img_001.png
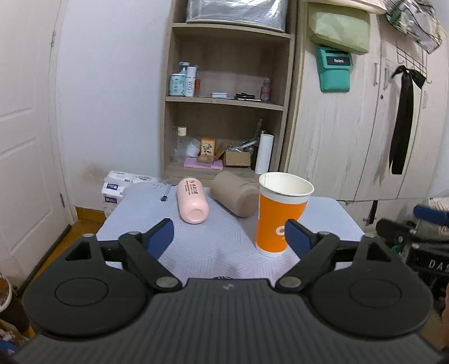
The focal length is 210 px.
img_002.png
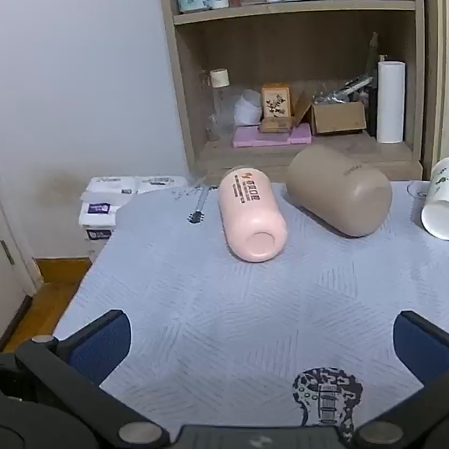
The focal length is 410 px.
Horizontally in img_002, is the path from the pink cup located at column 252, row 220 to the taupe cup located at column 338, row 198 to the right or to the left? right
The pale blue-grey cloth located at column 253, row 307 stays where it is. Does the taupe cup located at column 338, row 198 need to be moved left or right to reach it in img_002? left
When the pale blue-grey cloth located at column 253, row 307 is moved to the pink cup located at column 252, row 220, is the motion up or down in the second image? up
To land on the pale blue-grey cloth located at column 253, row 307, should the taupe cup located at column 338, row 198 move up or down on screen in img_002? down
